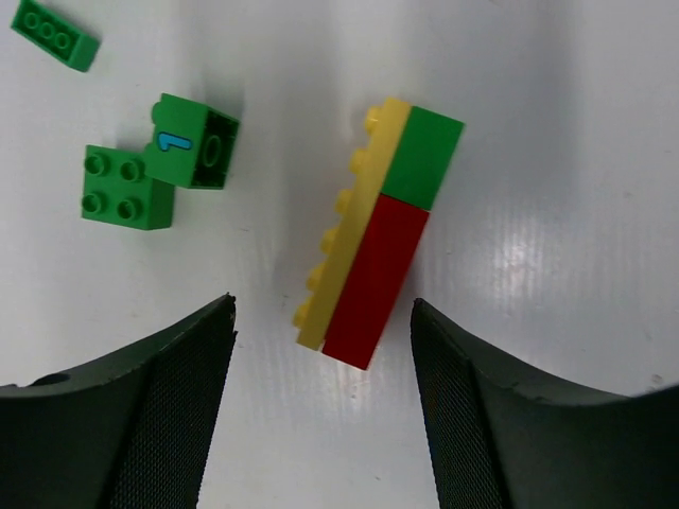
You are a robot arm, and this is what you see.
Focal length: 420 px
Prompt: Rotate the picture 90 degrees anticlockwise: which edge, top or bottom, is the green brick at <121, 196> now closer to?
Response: bottom

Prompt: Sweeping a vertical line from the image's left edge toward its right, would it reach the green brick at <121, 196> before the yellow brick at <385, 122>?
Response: yes

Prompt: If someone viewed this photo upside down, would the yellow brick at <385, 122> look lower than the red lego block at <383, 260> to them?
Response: yes

